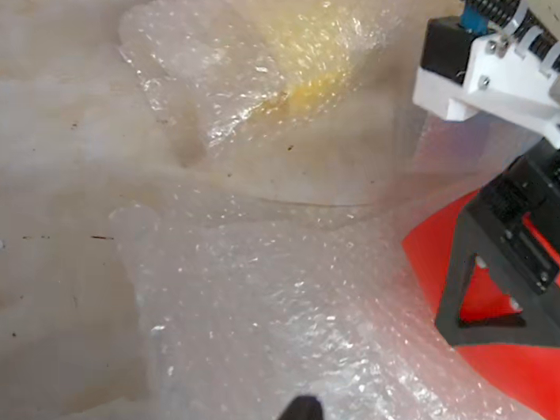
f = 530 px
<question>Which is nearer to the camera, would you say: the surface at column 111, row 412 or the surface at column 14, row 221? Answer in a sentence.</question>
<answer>The surface at column 111, row 412 sits closer.</answer>
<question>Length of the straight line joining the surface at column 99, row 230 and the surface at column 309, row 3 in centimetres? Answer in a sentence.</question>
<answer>It comes to 16.2 cm.</answer>
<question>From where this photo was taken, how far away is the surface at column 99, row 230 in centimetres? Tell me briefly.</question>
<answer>Around 33.5 cm.</answer>
